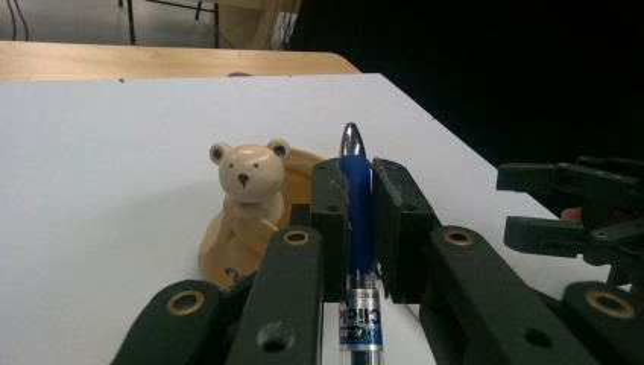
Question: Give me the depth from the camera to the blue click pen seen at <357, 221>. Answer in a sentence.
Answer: The blue click pen seen at <357, 221> sits about 0.093 m away.

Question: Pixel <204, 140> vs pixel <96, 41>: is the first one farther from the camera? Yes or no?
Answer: no

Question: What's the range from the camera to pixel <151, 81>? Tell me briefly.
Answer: Somewhere near 0.317 m.

